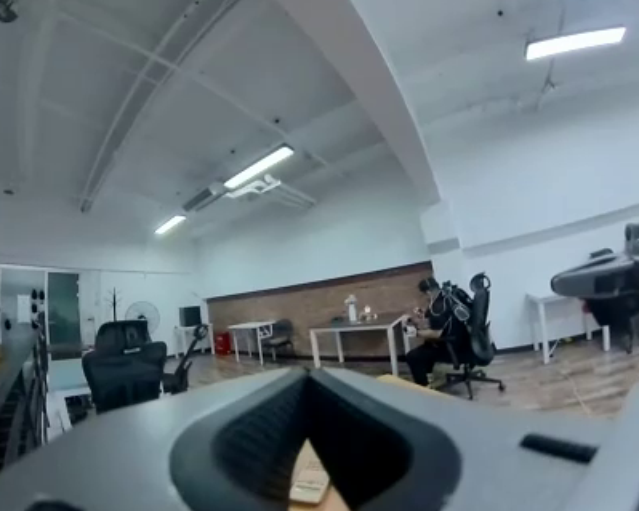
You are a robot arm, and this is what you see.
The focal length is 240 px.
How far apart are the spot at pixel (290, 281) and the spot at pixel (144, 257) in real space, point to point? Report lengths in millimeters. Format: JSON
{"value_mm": 3323}
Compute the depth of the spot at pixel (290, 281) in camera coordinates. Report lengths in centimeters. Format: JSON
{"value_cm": 433.5}
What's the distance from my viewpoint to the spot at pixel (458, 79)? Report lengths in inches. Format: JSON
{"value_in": 86.4}
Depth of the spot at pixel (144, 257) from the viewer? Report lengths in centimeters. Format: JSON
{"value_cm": 457.2}
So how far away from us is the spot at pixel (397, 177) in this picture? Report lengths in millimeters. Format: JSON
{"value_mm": 3419}
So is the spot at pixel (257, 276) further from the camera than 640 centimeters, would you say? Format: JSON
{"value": false}
